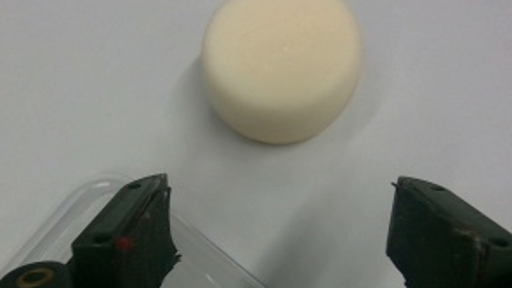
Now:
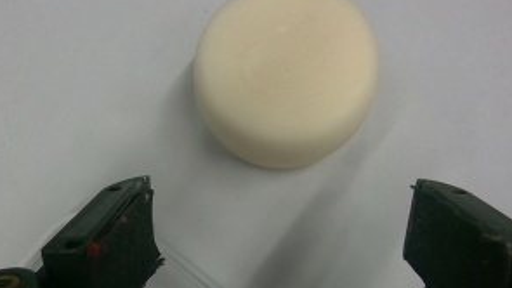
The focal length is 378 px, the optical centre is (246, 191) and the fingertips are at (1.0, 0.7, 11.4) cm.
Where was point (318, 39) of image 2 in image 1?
[308, 24]
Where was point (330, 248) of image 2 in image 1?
[329, 234]
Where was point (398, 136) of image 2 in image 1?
[383, 118]
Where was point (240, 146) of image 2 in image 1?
[241, 117]
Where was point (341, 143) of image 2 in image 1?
[329, 115]
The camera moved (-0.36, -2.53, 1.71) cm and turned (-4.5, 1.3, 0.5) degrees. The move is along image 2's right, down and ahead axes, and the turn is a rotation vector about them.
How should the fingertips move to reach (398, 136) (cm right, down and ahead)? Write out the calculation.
Same point in image 1: (383, 118)
Lens distortion: small
With the camera's turn undone = (383, 118) rotated by (4.5, -1.3, -0.5) degrees = (375, 86)
Disparity in y = 86 - 136 = -50 px
Pixels from centre = 86 - 191 = -105 px
Depth = (focal length × move down - pixels from centre × move ahead) / disparity = (378 × (-2.53) - (-105) × 1.71) / (-50) = (-956.34 - (-179.55)) / (-50) = -776.79 / (-50) = 15.5 cm
Right of the camera = (x - centre x) × depth / focal length = (398 - 246) × 15.5 / 378 = 6.2 cm
Down from the camera = (y - centre y) × depth / focal length = (136 - 191) × 15.5 / 378 = -2.3 cm
From the fingertips = (right, down, depth) - fingertips = (6.2, -2.3, 15.5) - (1.0, 0.7, 11.4) = (5.2, -3.0, 4.1) cm
Would closing now pinch that exact spot? no
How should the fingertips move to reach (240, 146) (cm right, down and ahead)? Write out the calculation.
Same point in image 1: (241, 117)
Lens distortion: small
With the camera's turn undone = (241, 117) rotated by (4.5, -1.3, -0.5) degrees = (231, 86)
Disparity in y = 86 - 146 = -60 px
Pixels from centre = 86 - 191 = -105 px
Depth = (focal length × move down - pixels from centre × move ahead) / disparity = (378 × (-2.53) - (-105) × 1.71) / (-60) = (-956.34 - (-179.55)) / (-60) = -776.79 / (-60) = 12.9 cm
Right of the camera = (x - centre x) × depth / focal length = (240 - 246) × 12.9 / 378 = -0.2 cm
Down from the camera = (y - centre y) × depth / focal length = (146 - 191) × 12.9 / 378 = -1.5 cm
From the fingertips = (right, down, depth) - fingertips = (-0.2, -1.5, 12.9) - (1.0, 0.7, 11.4) = (-1.2, -2.2, 1.5) cm
Would closing now pinch that exact spot? no
